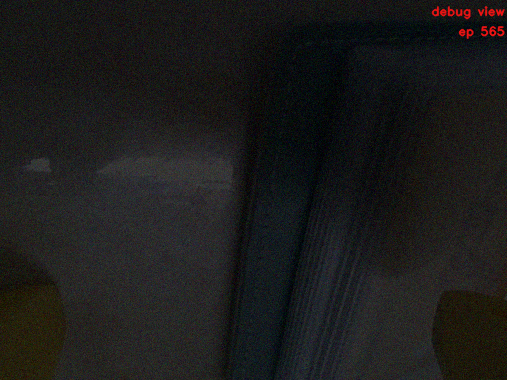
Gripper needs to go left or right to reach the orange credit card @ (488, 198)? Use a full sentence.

In the photo, the orange credit card @ (488, 198) is found to the right of the gripper.

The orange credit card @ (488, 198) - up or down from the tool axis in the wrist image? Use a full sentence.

To point straight at the orange credit card @ (488, 198), the robot's hand shifts in its camera picture up.

